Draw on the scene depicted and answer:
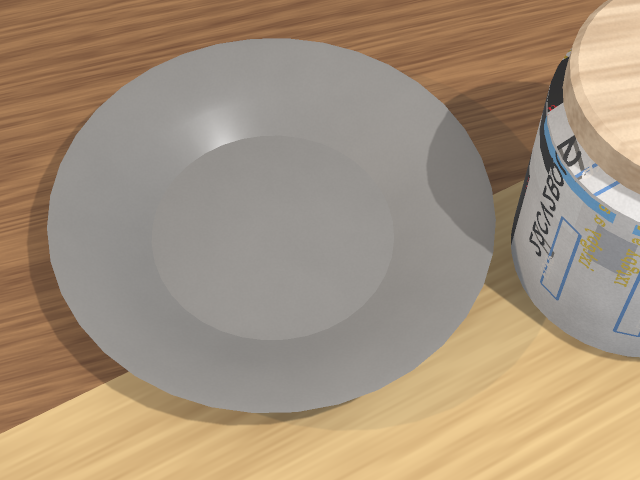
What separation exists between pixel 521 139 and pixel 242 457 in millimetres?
158

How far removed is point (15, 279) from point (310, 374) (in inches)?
4.27

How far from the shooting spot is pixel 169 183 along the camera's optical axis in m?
0.435

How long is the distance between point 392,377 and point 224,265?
7.4cm

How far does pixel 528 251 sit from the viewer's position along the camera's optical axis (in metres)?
0.399

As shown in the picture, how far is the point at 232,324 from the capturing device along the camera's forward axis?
40.6cm

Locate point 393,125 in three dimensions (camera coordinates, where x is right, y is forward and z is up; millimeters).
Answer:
(26, 440, 40)

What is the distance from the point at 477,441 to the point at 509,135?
12.2 cm

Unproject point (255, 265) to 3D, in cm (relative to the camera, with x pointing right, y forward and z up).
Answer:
(-2.2, 41.8, -0.9)

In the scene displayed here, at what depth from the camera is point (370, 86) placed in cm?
44.5

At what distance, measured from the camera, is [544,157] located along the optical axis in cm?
36.6

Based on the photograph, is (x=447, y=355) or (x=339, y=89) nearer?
(x=447, y=355)

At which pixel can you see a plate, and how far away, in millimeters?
(271, 225), 427 millimeters

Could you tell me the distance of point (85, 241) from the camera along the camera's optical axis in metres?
0.409

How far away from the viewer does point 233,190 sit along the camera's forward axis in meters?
0.434

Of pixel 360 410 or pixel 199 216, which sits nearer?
pixel 360 410

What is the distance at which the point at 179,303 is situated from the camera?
0.410 m
